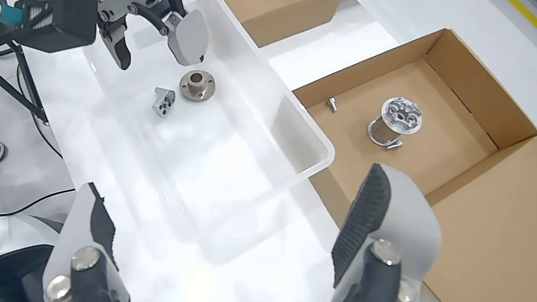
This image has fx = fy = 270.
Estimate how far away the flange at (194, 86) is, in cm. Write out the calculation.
Physical size ≈ 5.5 cm
Endpoints: (179, 86), (214, 86)
Size in pixels = 214 - 179 = 35 px
Depth = focal length * physical size / size in pixels = 270 * 5.5 / 35 = 42.4 cm
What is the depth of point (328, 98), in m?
0.428
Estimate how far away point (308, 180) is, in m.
0.380
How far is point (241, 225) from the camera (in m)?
0.356
